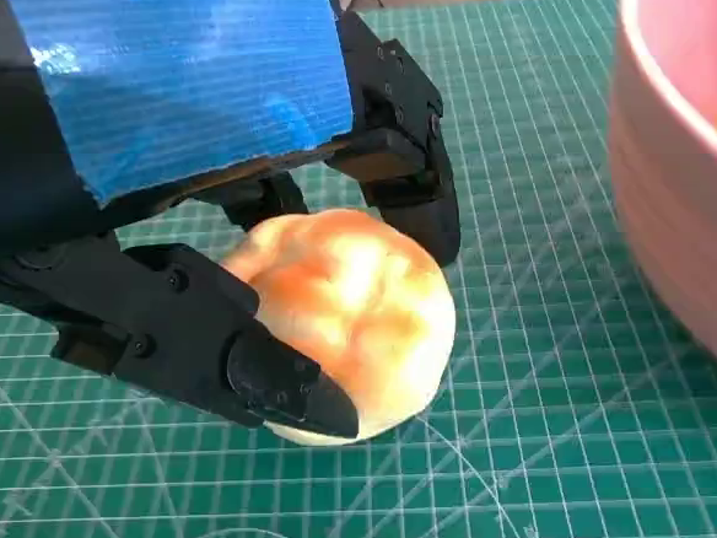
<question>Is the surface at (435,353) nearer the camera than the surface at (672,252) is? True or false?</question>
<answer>false</answer>
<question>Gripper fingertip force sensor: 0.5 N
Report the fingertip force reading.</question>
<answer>0.5 N</answer>
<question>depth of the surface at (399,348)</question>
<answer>12.6 cm</answer>
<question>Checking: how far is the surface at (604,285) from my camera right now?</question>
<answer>18.8 cm</answer>
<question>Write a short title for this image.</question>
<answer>Robot Hand Gripping a Bun</answer>
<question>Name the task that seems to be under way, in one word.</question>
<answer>Grasping</answer>
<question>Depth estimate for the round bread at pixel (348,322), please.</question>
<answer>12.6 cm</answer>
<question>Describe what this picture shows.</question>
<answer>A black robotic hand with blue tape on it is around a round, golden-brown bread-like object on a green cutting mat with white grid lines, with part of a pink container at the right.</answer>
